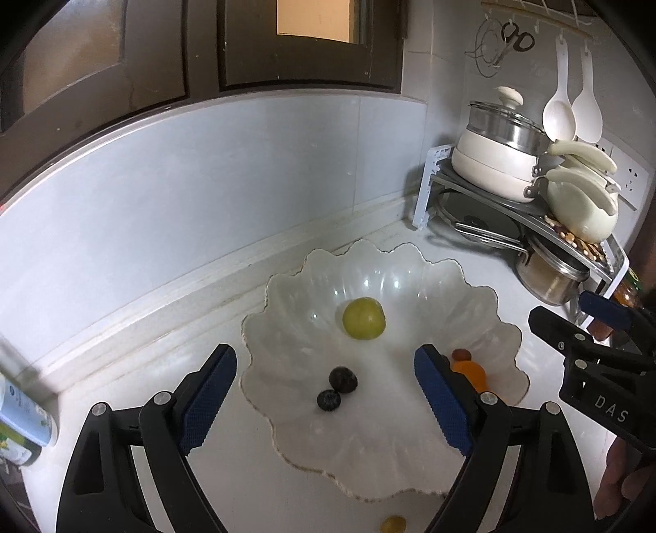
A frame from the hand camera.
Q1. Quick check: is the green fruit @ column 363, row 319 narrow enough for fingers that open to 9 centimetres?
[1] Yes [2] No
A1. [1]

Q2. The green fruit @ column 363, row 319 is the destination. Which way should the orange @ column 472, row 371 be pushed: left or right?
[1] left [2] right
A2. [1]

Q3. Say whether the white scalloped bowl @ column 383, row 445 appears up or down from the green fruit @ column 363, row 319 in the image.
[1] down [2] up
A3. [1]

